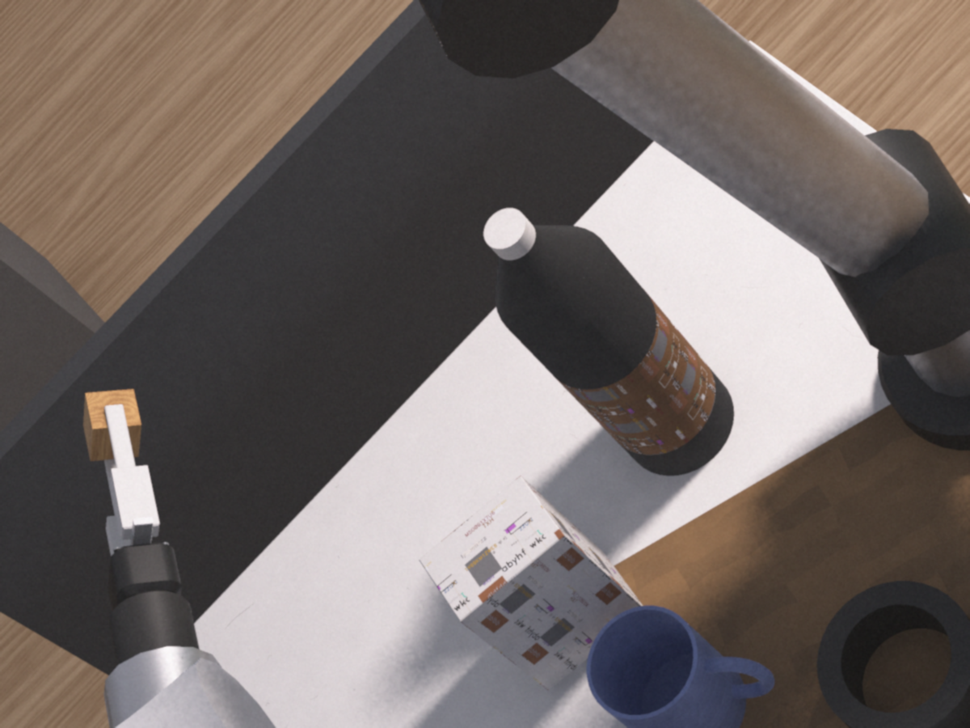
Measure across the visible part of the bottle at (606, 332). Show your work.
Actual size ~ 8.6 cm
Endpoints: (557, 380), (647, 294)
Size in the image = sqrt((647 - 557)**2 + (380 - 294)**2) = 124 px
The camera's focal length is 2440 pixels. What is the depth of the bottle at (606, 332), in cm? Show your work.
Depth = focal length * actual size / size in the image = 2440 * 8.6 / 124 = 169.2 cm
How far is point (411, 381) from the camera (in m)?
2.144
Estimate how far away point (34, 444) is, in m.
1.910
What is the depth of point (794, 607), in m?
1.730
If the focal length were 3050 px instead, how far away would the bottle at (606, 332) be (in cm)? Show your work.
Depth = focal length * actual size / size in the image = 3050 * 8.6 / 124 = 211.5 cm
